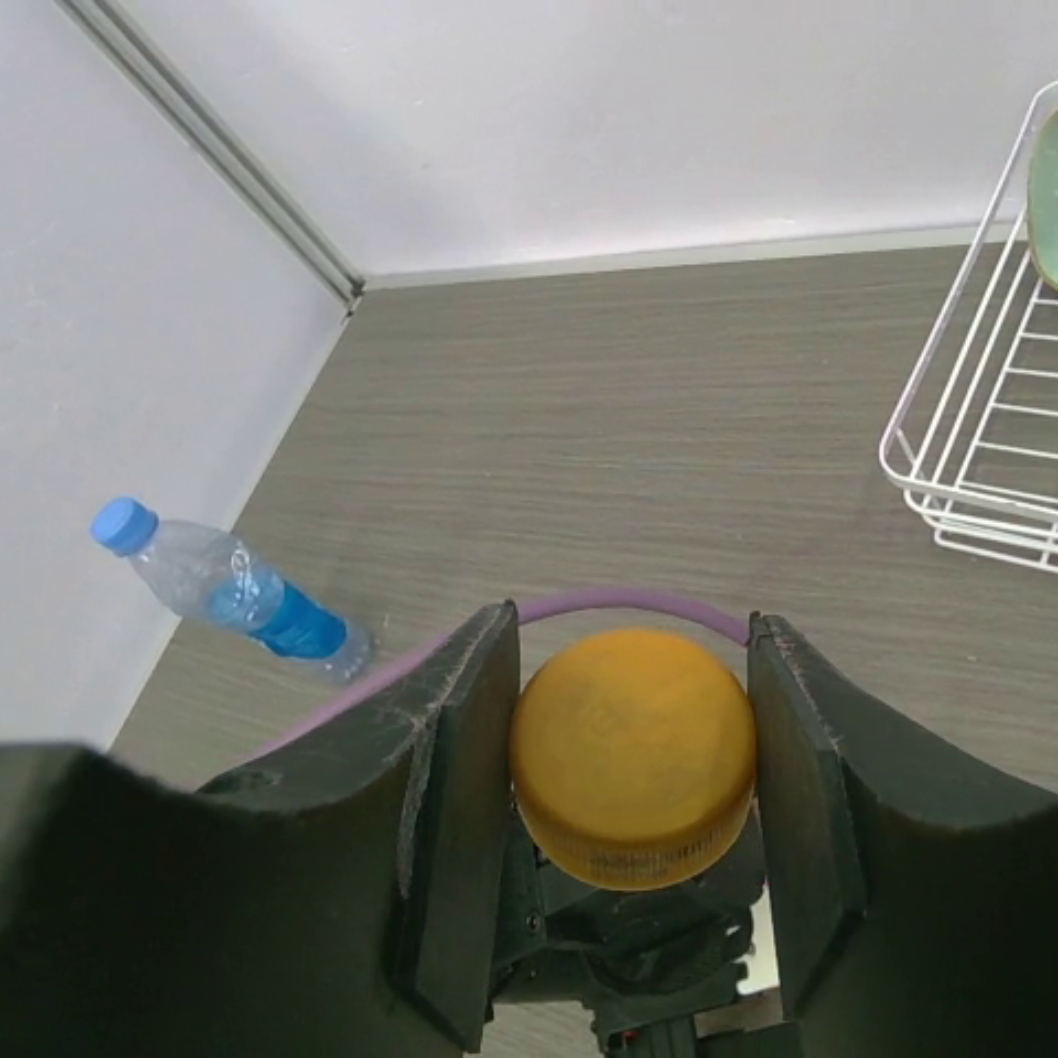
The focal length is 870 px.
the blue cap located at (124, 527) aperture needed (centimetres) = 3.3
the blue cap located at (124, 527) distance to camera (centimetres) = 51.1
